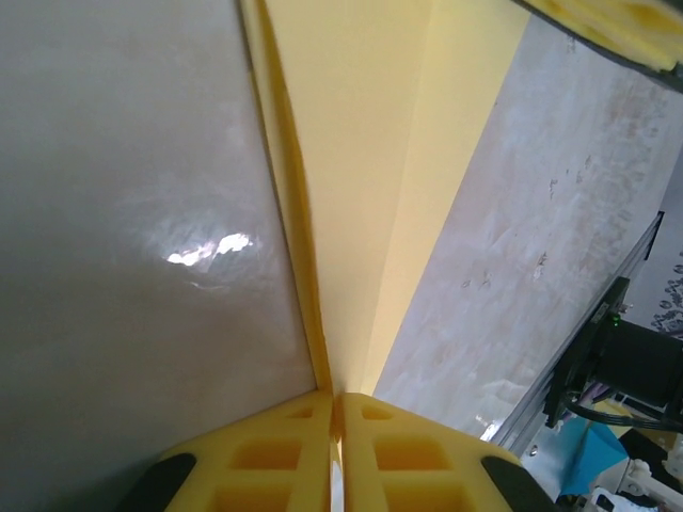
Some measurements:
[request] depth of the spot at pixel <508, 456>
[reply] About 6.5 cm
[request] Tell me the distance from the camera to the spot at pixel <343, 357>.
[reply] About 9.1 cm
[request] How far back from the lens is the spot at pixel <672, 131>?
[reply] About 39.2 cm
